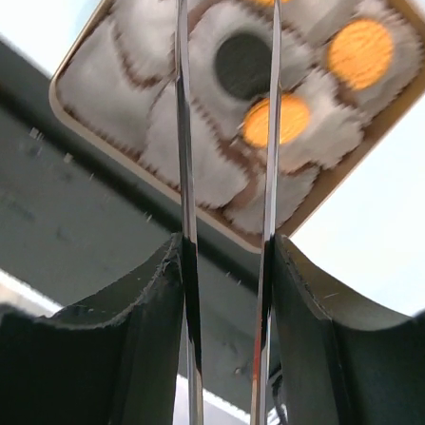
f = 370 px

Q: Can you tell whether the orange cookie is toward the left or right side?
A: right
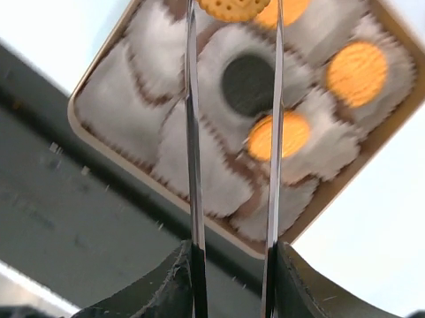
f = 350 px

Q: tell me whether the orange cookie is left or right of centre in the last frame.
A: right
